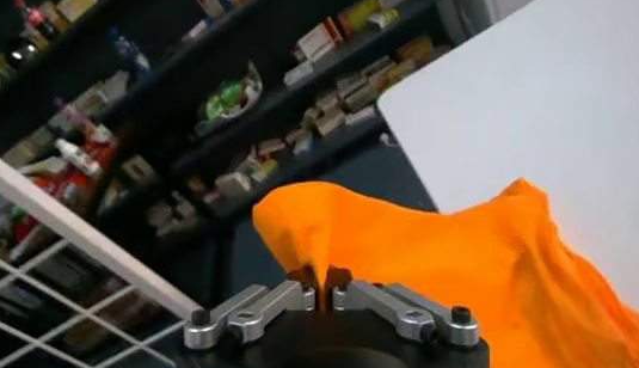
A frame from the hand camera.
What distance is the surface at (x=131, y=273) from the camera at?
24 centimeters
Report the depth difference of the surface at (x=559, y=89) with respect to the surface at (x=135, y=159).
-149 centimeters
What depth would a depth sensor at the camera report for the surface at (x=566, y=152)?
37 centimeters
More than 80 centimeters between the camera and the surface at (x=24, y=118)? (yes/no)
Yes
